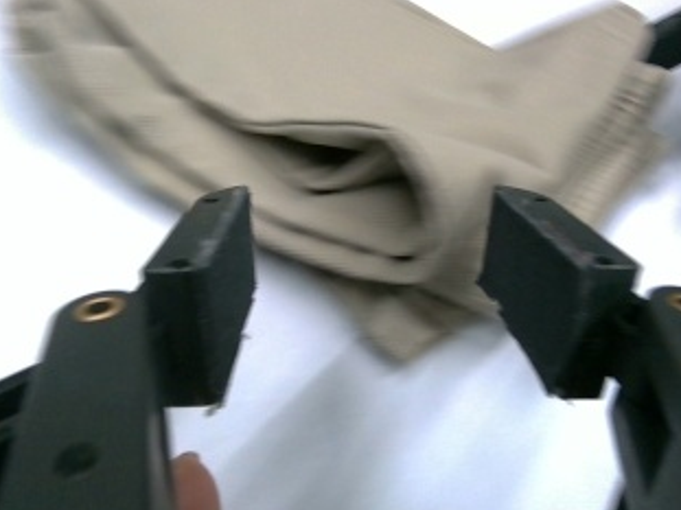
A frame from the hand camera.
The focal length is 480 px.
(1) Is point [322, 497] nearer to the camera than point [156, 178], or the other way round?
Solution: Point [322, 497]
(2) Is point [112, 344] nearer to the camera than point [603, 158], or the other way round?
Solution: Point [112, 344]
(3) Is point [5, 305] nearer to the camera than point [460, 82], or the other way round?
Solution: Point [5, 305]
